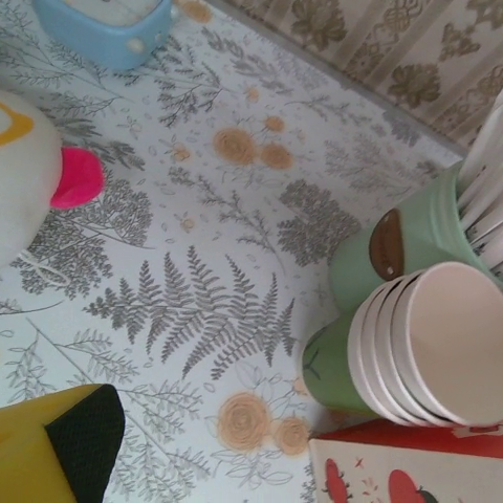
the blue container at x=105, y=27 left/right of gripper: Left.
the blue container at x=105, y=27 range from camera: 31 cm.
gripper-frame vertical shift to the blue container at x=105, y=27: Up 9 cm.
